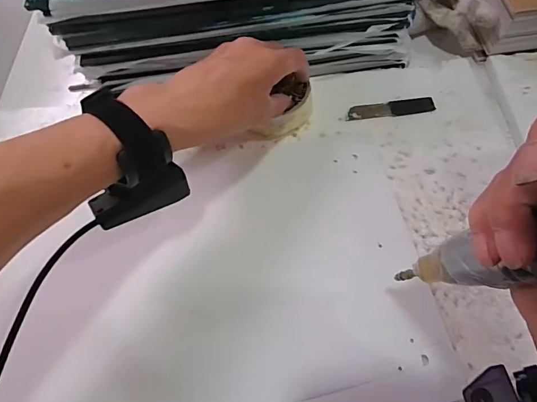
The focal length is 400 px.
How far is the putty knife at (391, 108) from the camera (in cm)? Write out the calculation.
Edge pixels: (346, 113), (434, 104)
Real size parallel to the image plane ≈ 10.3 cm
Size in pixels = √((434 - 346)² + (113 - 104)²) = 88 px
Distance from the camera = focal length · real size / size in pixels = 400 · 10.3 / 88 = 46.8 cm
